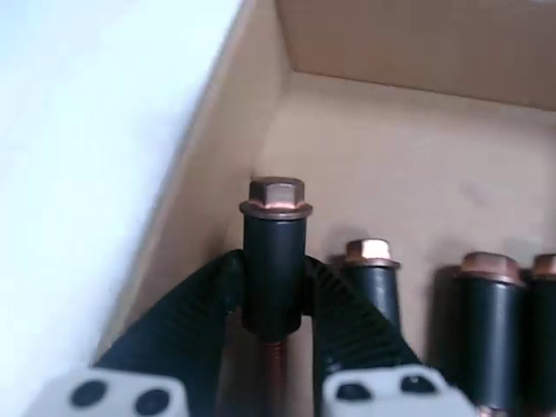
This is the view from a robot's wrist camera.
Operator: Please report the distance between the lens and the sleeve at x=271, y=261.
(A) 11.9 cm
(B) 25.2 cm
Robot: A
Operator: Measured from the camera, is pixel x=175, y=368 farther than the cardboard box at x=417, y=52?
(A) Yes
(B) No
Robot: B
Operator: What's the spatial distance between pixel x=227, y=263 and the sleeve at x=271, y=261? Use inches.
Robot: 0.6 in
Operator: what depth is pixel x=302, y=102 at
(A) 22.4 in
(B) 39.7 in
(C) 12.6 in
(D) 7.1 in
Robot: D
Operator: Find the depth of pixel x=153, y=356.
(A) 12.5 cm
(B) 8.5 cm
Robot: B
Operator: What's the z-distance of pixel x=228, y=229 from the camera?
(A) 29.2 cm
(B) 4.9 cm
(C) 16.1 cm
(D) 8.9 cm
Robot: C
